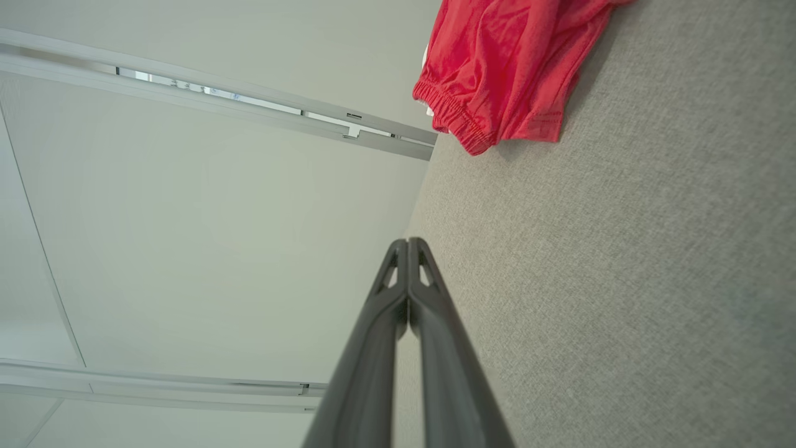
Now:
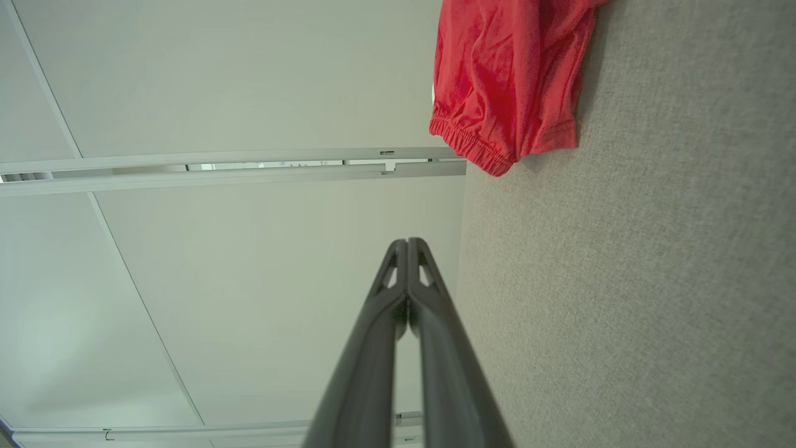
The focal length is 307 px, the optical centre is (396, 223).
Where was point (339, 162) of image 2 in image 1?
[298, 111]
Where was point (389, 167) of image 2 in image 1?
[352, 132]
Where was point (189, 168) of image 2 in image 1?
[120, 72]
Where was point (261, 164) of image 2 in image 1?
[210, 91]
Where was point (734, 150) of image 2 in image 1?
[711, 168]
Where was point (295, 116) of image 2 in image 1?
[261, 48]
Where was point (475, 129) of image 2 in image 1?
[464, 99]
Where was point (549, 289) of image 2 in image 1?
[494, 275]
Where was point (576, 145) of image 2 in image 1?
[557, 140]
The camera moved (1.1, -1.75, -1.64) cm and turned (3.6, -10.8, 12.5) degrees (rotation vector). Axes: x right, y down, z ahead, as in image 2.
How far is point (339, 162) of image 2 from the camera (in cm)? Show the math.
In image 1: (298, 111)
Lens distortion: small
With the camera's turn undone = (298, 111) rotated by (-3.6, 10.8, -12.5) degrees = (341, 153)
Disparity in y = 153 - 162 = -9 px, too small to triangulate
Depth ≈ 78.1 cm
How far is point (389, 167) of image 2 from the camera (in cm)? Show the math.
In image 1: (352, 132)
Lens distortion: small
With the camera's turn undone = (352, 132) rotated by (-3.6, 10.8, -12.5) degrees = (394, 159)
Disparity in y = 159 - 167 = -8 px, too small to triangulate
Depth ≈ 79.1 cm
